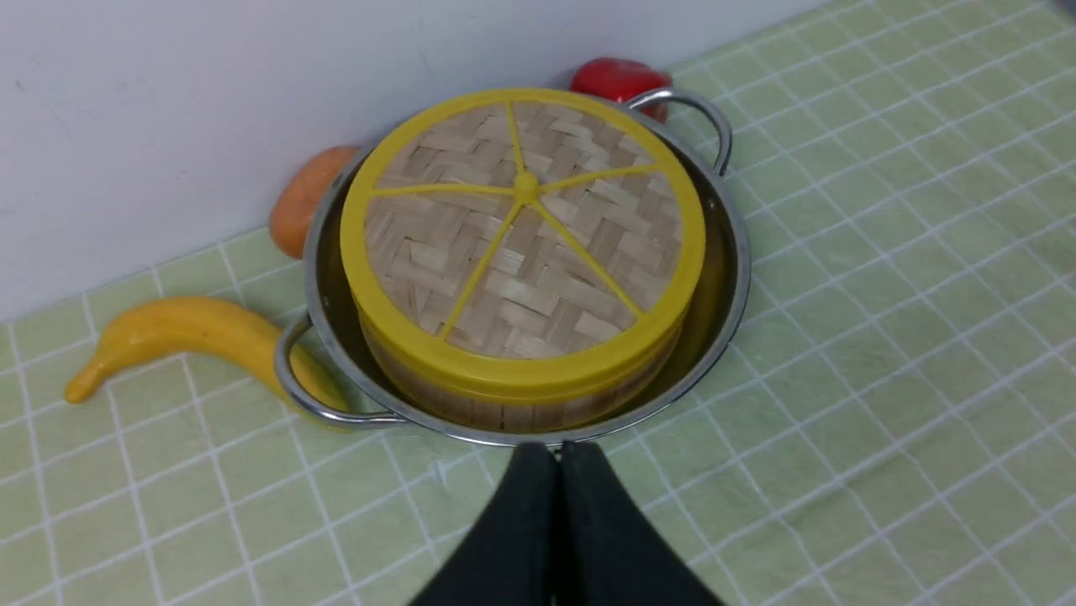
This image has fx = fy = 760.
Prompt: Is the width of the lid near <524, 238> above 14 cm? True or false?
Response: true

